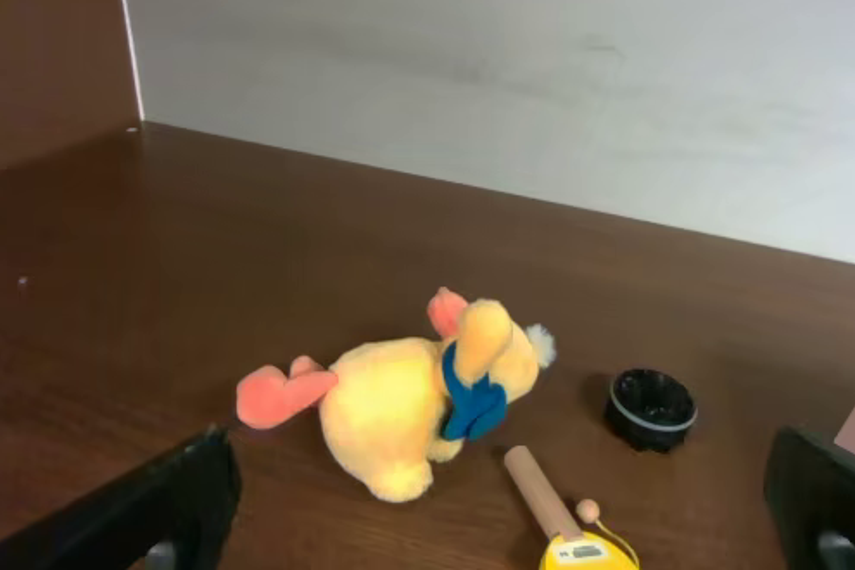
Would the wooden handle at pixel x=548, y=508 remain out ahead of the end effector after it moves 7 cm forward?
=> Yes
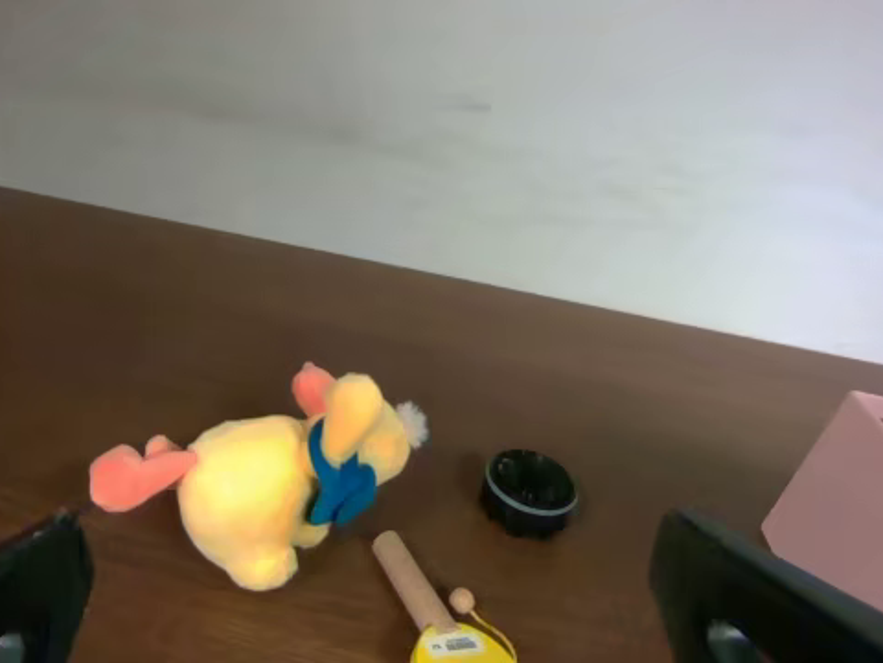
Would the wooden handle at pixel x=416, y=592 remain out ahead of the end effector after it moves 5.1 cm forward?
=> Yes
